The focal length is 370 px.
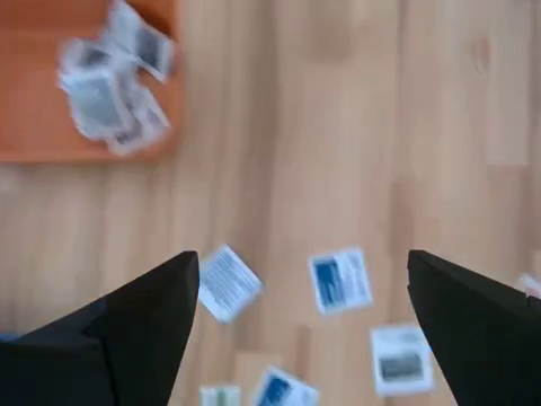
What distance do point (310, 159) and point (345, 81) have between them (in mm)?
82

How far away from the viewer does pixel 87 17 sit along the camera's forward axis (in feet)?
1.022

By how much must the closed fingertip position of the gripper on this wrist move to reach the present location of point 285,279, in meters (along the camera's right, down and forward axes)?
(0.002, 0.047, 0.210)

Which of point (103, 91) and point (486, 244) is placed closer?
point (103, 91)

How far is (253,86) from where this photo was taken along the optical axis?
13.16 inches

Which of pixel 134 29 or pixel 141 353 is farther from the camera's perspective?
pixel 134 29

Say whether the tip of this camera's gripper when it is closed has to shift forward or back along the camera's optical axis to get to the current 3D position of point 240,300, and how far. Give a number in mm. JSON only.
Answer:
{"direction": "forward", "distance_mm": 205}

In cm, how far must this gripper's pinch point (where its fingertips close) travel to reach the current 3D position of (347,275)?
22.6

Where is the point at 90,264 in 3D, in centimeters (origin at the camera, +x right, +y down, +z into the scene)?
(-15.2, 5.2, 30.9)

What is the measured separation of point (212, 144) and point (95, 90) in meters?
0.104

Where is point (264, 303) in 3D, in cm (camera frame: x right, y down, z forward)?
(-0.5, 8.8, 31.6)

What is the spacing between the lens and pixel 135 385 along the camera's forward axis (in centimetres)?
6.8

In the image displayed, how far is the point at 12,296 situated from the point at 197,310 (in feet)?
0.503

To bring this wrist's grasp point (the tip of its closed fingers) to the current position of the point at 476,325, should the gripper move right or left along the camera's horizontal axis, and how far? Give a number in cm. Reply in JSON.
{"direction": "right", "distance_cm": 3.2}

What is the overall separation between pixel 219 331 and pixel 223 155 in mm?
153

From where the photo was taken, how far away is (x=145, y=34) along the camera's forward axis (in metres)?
0.304

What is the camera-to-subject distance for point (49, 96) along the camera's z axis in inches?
12.43

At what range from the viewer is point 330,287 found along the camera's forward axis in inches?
12.65

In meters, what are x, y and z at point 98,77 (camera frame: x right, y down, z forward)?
(-0.140, -0.103, 0.299)

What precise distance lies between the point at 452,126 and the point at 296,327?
0.237 metres

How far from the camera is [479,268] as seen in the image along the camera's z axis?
0.333 metres

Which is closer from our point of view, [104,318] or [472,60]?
[104,318]

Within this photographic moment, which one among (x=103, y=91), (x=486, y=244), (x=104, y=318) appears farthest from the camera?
(x=486, y=244)

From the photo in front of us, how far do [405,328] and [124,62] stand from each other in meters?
0.337

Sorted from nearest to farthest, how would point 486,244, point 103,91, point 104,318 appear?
point 104,318 < point 103,91 < point 486,244

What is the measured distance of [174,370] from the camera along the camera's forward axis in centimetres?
8.6

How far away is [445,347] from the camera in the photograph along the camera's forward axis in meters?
0.086
